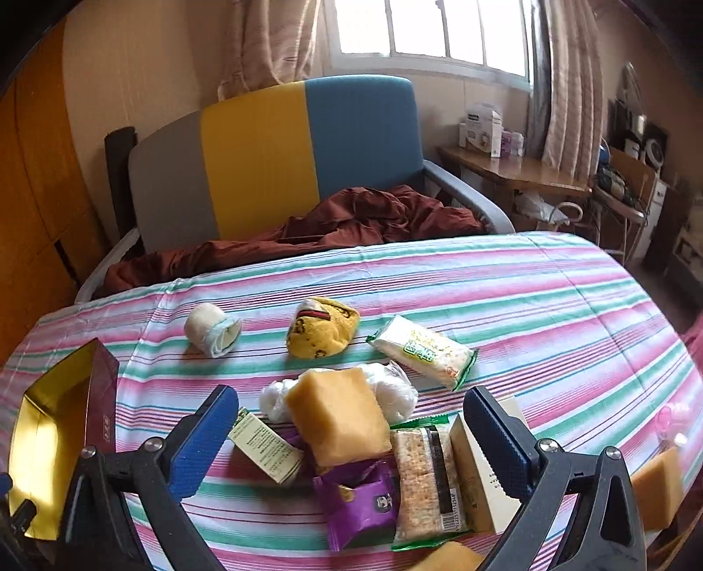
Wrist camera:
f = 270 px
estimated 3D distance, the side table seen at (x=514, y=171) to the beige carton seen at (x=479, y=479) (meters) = 0.861
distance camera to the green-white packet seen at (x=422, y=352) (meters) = 0.247
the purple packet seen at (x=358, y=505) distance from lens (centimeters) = 14.5
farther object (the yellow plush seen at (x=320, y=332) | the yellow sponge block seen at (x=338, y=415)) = yellow plush
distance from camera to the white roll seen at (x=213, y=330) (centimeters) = 27.3
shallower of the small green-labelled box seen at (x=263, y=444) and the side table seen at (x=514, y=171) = small green-labelled box
